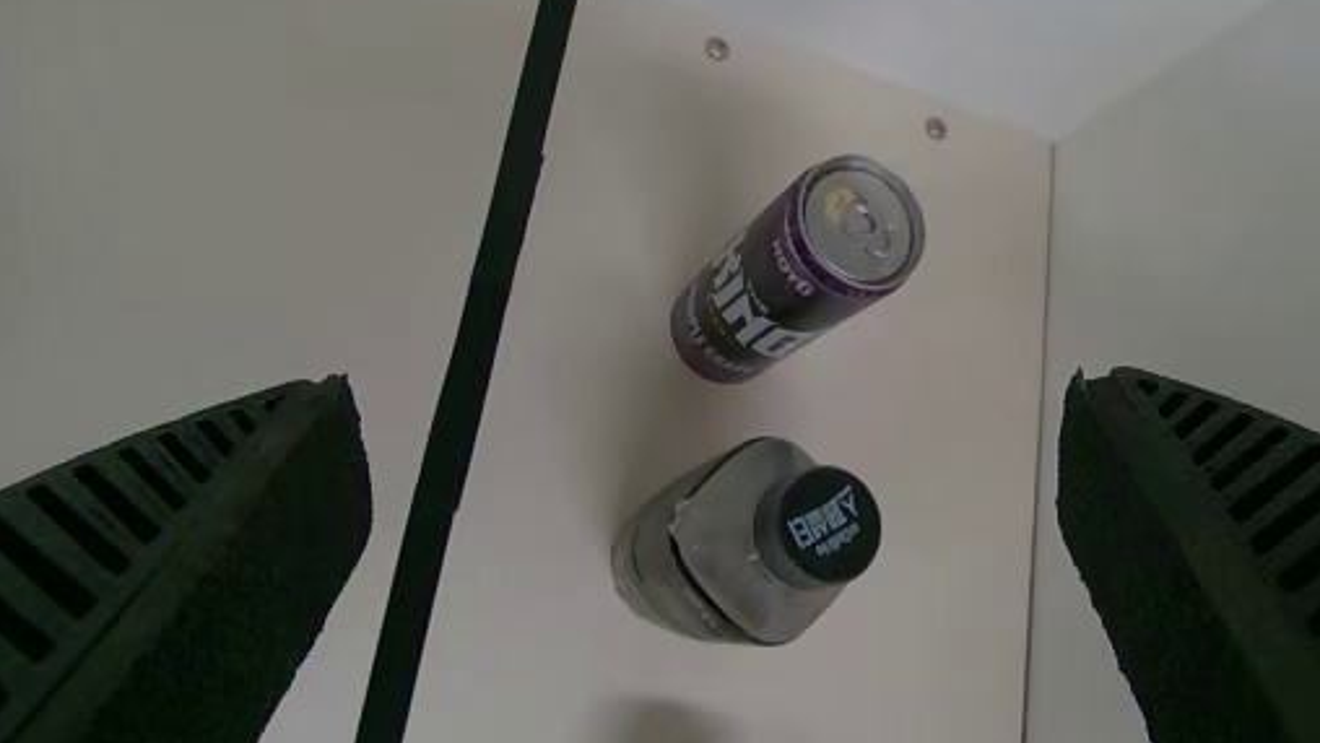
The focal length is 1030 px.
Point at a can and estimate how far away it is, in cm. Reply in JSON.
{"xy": [832, 245], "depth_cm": 38.1}
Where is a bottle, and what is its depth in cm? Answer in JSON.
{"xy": [752, 544], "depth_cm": 34.8}
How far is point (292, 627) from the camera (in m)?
0.09
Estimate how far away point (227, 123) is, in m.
0.45
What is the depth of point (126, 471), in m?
0.08
